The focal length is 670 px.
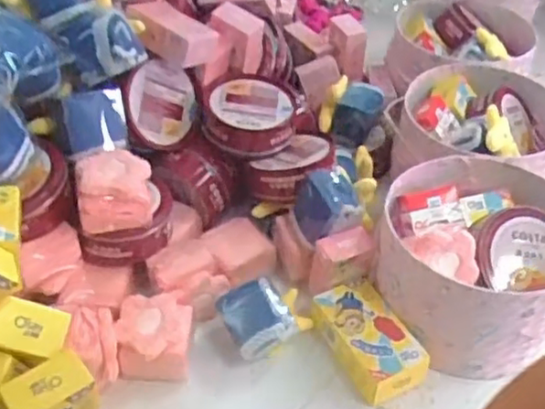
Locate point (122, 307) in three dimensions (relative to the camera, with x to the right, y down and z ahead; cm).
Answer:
(-17.1, 11.8, 76.7)

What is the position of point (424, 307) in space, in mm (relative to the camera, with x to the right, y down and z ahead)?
(165, 112, 726)

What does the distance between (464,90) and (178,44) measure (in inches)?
16.67

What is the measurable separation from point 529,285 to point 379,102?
367mm

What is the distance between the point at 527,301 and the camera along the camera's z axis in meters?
0.678

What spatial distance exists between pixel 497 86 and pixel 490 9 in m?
0.348

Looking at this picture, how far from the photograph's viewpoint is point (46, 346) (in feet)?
2.039

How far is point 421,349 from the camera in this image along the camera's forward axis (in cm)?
73.4

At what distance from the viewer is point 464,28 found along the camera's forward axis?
1.133 meters

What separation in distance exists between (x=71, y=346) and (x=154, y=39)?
14.40 inches

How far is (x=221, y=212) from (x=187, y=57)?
8.00 inches

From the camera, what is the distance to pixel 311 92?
1101 millimetres

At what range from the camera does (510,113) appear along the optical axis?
0.951 meters

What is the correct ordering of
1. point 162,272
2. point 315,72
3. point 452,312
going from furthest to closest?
point 315,72, point 162,272, point 452,312

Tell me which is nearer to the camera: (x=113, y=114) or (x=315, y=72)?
(x=113, y=114)

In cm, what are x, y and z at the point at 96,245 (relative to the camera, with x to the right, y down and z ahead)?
(-19.9, 4.7, 76.2)

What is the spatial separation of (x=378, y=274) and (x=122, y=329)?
301 millimetres

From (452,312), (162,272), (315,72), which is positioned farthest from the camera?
(315,72)

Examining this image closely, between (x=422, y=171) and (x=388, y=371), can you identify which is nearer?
(x=388, y=371)

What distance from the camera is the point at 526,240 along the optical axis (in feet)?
2.463

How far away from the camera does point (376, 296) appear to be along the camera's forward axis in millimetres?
790

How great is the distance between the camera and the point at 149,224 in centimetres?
75.9

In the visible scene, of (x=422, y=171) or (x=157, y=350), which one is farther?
(x=422, y=171)
